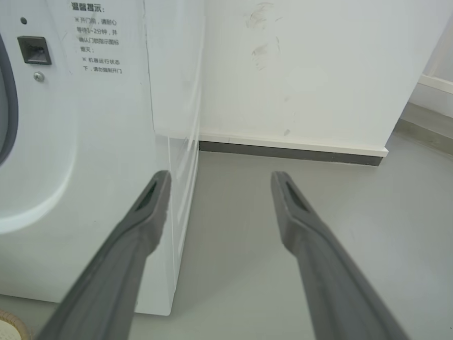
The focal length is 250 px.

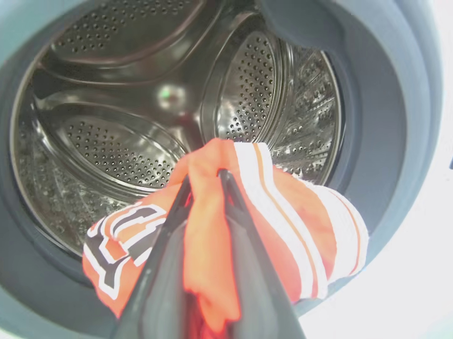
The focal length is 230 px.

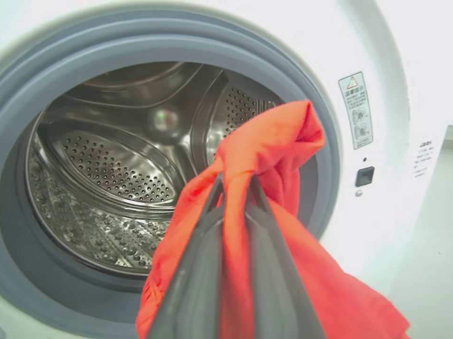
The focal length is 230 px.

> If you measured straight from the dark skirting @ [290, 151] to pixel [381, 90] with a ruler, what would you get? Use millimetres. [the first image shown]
346
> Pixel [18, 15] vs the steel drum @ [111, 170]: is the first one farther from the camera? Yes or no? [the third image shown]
no
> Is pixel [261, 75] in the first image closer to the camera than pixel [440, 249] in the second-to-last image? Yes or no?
no
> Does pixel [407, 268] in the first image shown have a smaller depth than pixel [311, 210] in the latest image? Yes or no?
no
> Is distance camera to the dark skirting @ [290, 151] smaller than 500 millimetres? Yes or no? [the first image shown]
no
